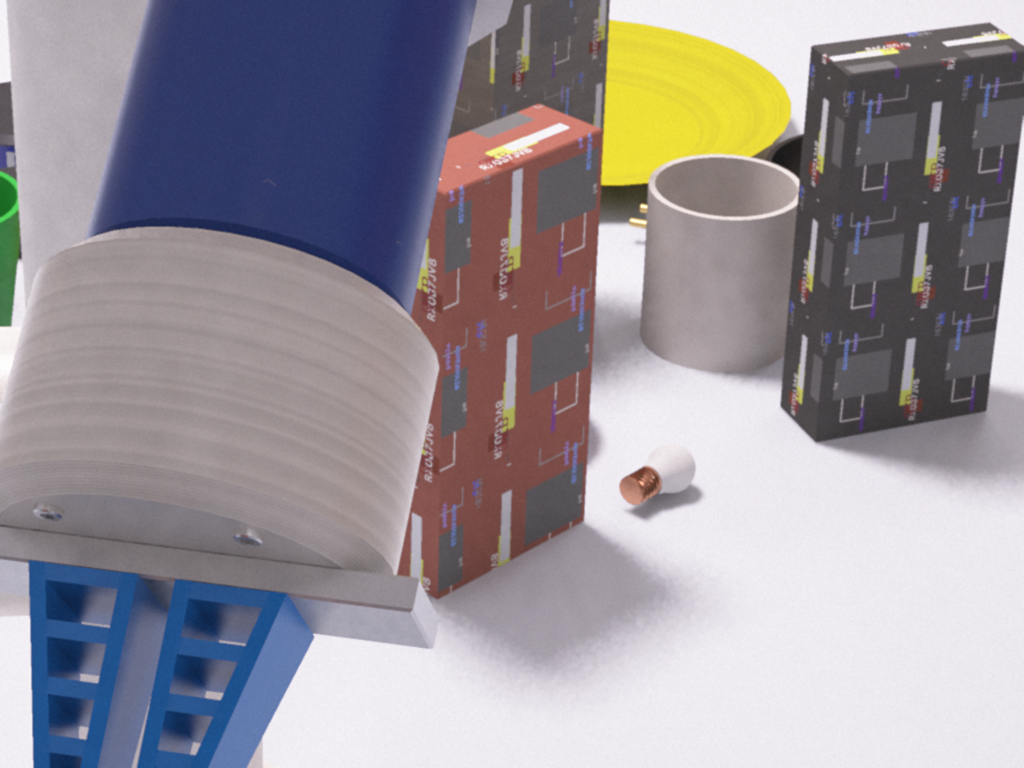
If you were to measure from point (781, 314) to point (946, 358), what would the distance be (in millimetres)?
92

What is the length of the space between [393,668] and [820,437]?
27.2 cm

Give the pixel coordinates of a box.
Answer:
(901, 228)

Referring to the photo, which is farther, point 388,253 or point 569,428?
point 569,428

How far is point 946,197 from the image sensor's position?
1.294 m

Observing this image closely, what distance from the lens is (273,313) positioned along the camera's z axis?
1.513 feet

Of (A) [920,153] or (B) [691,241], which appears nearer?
(A) [920,153]

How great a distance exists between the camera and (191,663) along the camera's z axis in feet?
1.534

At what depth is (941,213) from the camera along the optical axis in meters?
1.297

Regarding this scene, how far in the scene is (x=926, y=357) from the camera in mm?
1333

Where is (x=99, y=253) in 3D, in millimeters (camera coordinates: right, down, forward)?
(-68, -21, 470)

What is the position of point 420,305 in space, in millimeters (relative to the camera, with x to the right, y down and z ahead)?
(-37, -32, 1148)

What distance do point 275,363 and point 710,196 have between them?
98.0 centimetres

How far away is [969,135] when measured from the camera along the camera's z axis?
1.283 metres

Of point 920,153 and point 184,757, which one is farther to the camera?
point 920,153

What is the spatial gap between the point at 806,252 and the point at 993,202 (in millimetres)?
88

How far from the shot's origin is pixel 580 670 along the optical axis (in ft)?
3.816

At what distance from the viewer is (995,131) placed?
1288 millimetres

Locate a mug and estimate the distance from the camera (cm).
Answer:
[718, 262], 136.2 cm
